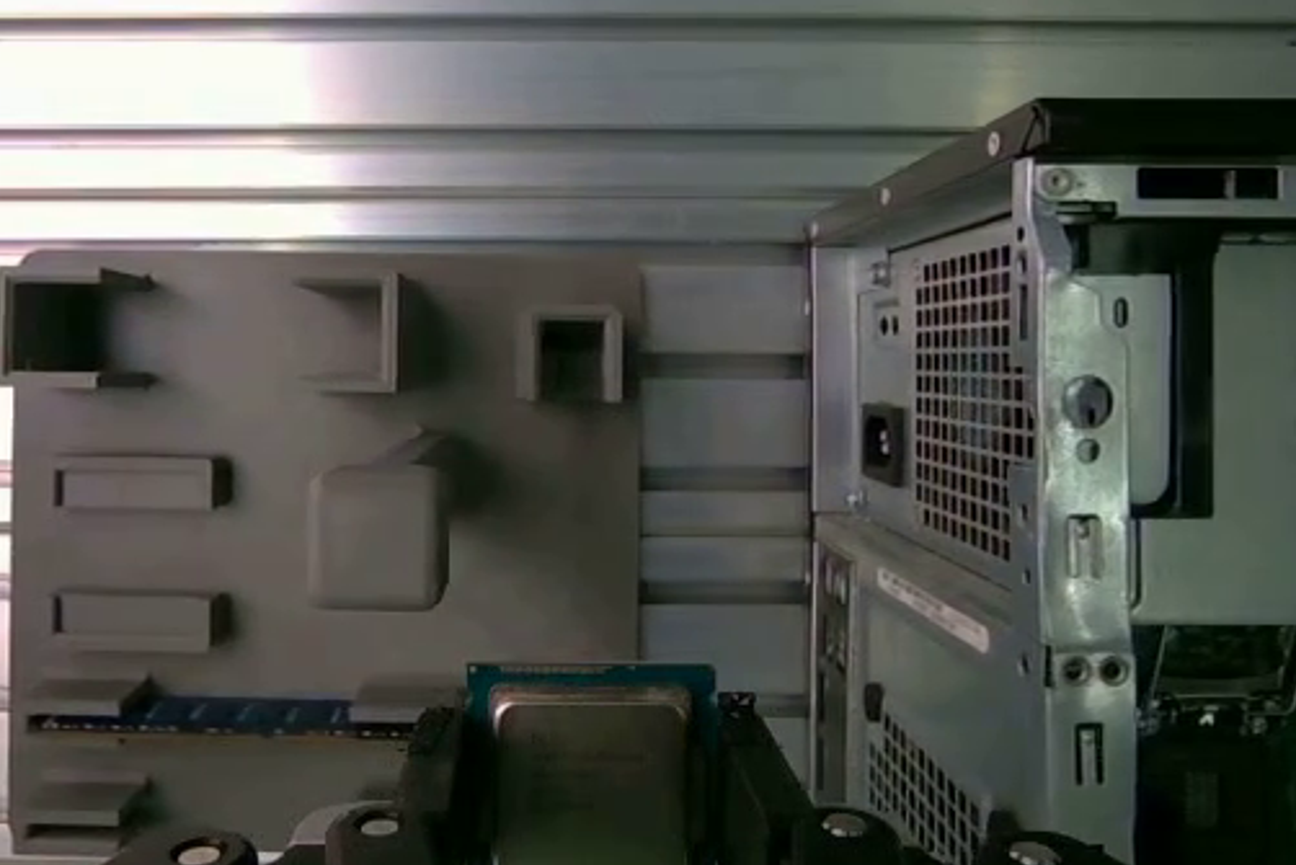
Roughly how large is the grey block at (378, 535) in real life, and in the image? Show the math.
True span: about 3.1 cm
Endpoints: (378, 458), (378, 608)
Span in the image = 608 - 458 = 150 px
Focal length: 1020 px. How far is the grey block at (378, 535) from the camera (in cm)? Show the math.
Distance = focal length * true span / span in the image = 1020 * 3.1 / 150 = 21.1 cm
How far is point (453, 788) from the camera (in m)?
0.127
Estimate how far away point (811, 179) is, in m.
0.360
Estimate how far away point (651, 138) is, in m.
0.361
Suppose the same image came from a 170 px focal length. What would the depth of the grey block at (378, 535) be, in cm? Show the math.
Distance = focal length * true span / span in the image = 170 * 3.1 / 150 = 3.5 cm
